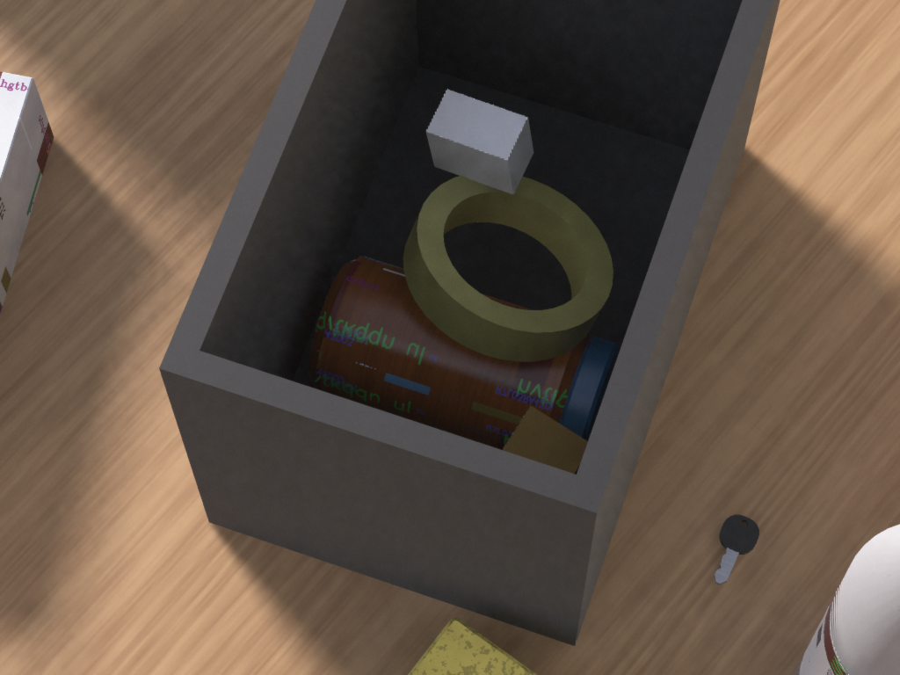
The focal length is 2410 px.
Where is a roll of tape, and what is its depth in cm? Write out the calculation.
Position in the image: (490, 316)
Edges: (418, 216), (596, 316)
Apparent size = sqrt((596 - 418)^2 + (316 - 216)^2) = 204 px
True size ≈ 10.1 cm
Depth = focal length * true size / apparent size = 2410 * 10.1 / 204 = 119.3 cm
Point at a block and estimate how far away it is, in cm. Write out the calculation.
Position in the image: (480, 141)
Edges: (430, 123), (530, 159)
Apparent size = sqrt((530 - 430)^2 + (159 - 123)^2) = 106 px
True size ≈ 5.6 cm
Depth = focal length * true size / apparent size = 2410 * 5.6 / 106 = 127.3 cm
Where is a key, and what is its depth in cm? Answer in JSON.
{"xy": [735, 543], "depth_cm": 124.1}
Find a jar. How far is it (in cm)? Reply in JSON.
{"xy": [439, 372], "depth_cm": 120.4}
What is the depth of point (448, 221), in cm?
121.5
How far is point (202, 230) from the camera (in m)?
1.313
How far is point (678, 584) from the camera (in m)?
1.236
